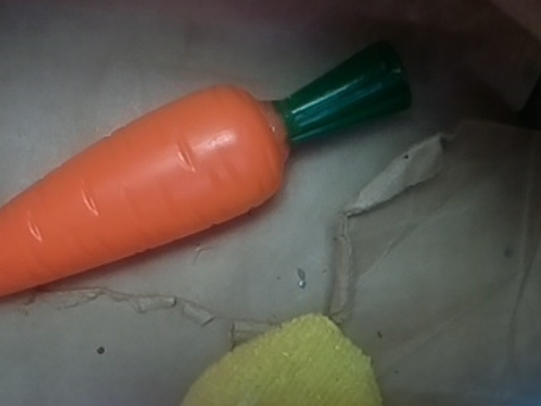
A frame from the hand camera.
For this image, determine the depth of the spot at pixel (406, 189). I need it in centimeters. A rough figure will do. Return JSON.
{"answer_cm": 13}
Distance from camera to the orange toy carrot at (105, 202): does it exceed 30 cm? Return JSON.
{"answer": false}
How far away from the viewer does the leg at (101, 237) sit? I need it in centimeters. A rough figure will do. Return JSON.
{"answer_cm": null}
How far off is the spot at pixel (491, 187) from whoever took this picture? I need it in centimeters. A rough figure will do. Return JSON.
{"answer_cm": 14}
